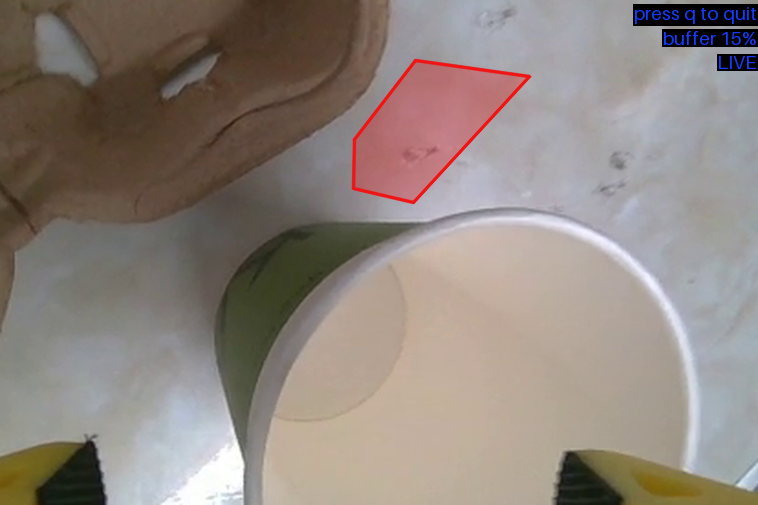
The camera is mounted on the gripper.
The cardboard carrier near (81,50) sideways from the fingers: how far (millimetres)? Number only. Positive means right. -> -69
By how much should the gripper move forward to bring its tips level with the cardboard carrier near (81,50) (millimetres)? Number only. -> 129
